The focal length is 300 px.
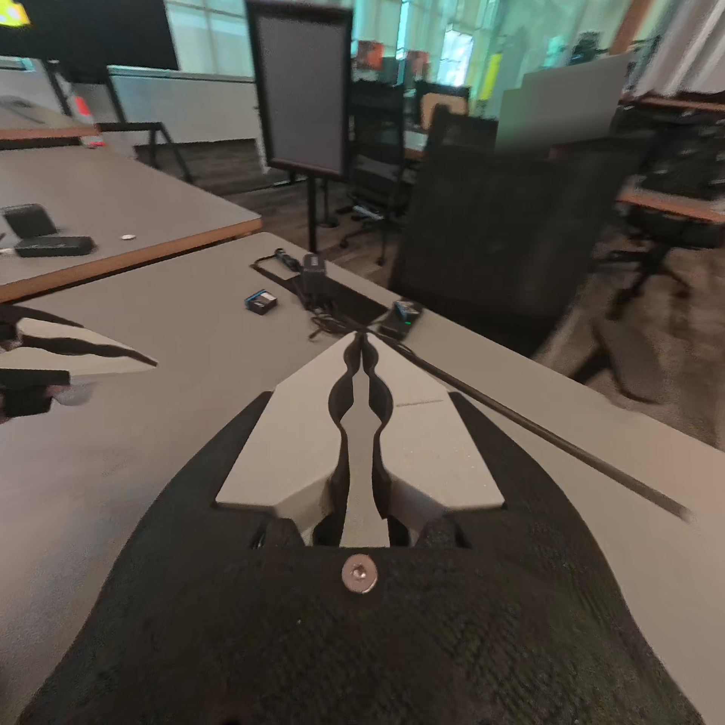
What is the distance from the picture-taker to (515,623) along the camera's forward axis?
0.146ft

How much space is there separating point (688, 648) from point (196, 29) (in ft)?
21.80

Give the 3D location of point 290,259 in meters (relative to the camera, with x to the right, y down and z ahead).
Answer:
(-0.182, -0.261, 0.774)

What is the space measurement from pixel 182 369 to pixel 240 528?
53.0 cm

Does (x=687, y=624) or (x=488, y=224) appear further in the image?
(x=488, y=224)

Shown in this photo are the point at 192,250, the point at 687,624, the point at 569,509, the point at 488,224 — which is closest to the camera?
the point at 569,509

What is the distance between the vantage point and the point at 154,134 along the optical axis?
10.412 ft

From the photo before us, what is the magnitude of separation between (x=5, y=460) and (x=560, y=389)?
0.83 m

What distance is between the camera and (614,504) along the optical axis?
1.331ft

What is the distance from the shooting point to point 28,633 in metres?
0.27

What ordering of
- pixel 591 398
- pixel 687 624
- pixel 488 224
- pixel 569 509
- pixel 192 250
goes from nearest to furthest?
pixel 569 509, pixel 687 624, pixel 591 398, pixel 488 224, pixel 192 250

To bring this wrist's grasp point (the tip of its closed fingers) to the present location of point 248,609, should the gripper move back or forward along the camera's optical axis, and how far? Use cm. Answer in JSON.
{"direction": "back", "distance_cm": 10.7}

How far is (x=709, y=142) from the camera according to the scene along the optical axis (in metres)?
1.53

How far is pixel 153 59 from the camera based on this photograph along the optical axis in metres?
2.81

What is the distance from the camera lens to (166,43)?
2813 millimetres

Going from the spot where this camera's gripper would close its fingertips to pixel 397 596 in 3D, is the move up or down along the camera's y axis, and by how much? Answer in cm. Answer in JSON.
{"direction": "down", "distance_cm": 5.0}

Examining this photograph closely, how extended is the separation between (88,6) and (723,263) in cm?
597.1

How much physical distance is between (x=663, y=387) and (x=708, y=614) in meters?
0.33

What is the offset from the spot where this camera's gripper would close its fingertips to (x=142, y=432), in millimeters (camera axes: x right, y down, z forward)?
(-305, 110, 269)

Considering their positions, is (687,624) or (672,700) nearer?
(672,700)

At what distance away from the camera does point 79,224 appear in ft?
2.65

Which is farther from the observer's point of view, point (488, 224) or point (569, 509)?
point (488, 224)

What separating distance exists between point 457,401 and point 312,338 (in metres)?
0.53

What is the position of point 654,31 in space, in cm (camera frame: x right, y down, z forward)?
(363.4, -412.3, 378.9)

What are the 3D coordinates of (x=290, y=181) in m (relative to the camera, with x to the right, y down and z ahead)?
(-0.876, -2.190, 3.687)

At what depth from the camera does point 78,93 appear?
2698 mm

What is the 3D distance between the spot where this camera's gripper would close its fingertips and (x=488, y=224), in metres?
0.74
